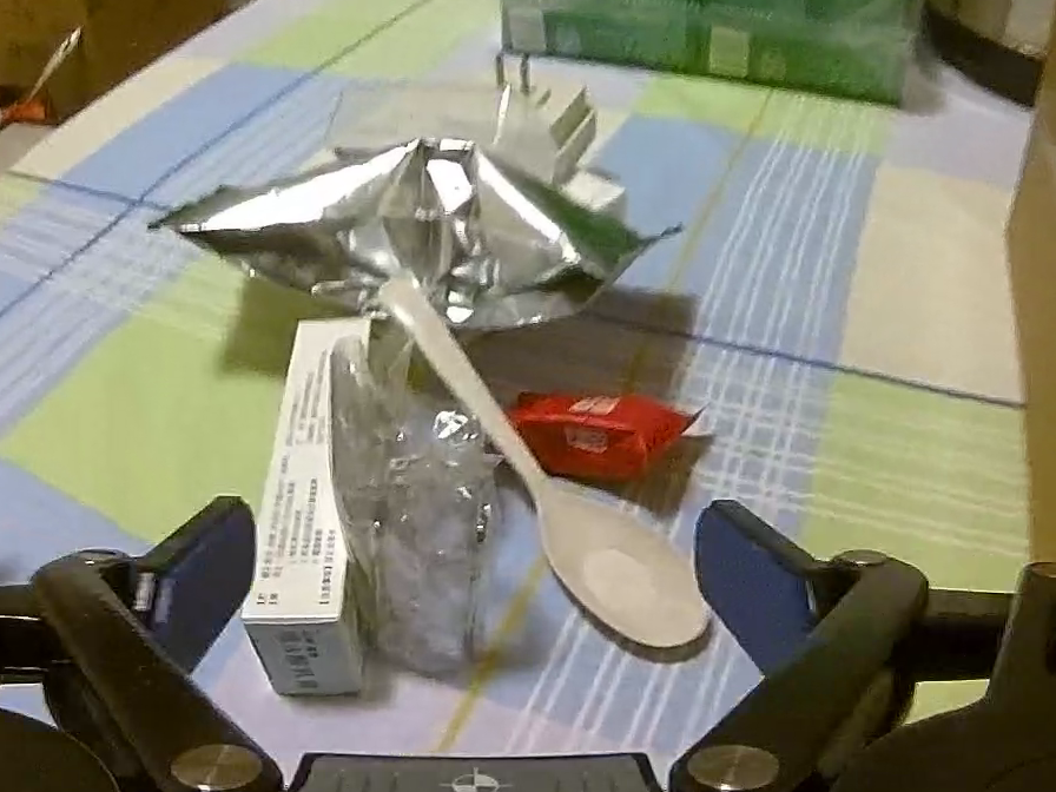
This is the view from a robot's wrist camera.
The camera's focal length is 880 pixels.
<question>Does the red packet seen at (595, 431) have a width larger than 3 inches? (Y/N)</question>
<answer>N</answer>
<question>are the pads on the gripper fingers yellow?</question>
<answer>no, they're blue</answer>
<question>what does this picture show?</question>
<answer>a gripper is reaching toward a small pile of things on a checkered cloth, including a pale spoon, a shiny foil bag, a small box and a red packet.</answer>
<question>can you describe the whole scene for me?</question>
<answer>the view looks out between two dark gripper fingers with blue pads over a cloth patterned in blue, green and cream. a pale spoon, a narrow printed box, some clear plastic, a red packet and a shiny silver bag sit together in the middle. something green in clear wrapping is at the back.</answer>
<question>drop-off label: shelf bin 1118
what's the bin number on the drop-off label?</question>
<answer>1118</answer>
